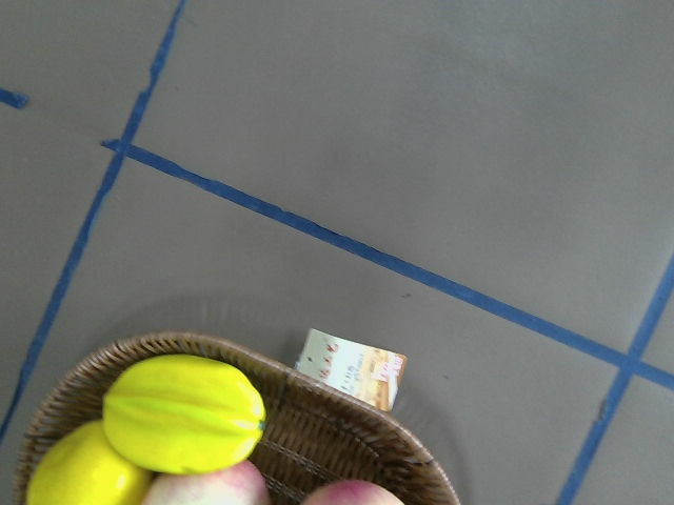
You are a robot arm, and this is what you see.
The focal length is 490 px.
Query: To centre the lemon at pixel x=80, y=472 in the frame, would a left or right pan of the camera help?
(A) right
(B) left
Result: (B)
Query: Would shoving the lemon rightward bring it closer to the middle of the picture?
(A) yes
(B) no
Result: (A)
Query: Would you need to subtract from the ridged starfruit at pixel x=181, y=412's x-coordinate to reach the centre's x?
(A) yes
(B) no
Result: (B)
